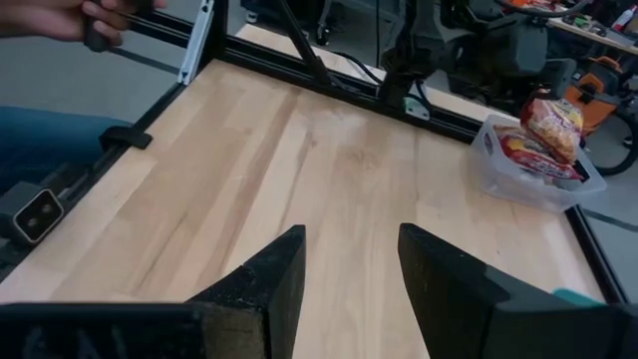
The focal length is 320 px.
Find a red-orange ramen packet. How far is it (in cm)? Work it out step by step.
Pixel: (523, 150)
Opposite edges: (525, 168), (541, 146)
Size in pixels = sqrt((541 - 525)^2 + (168 - 146)^2) = 27 px
True size: about 4.6 cm
Distance from the camera = focal length * true size / size in pixels = 320 * 4.6 / 27 = 54.5 cm
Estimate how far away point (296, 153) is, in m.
0.506
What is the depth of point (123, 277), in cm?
32.1
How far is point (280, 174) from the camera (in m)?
0.469
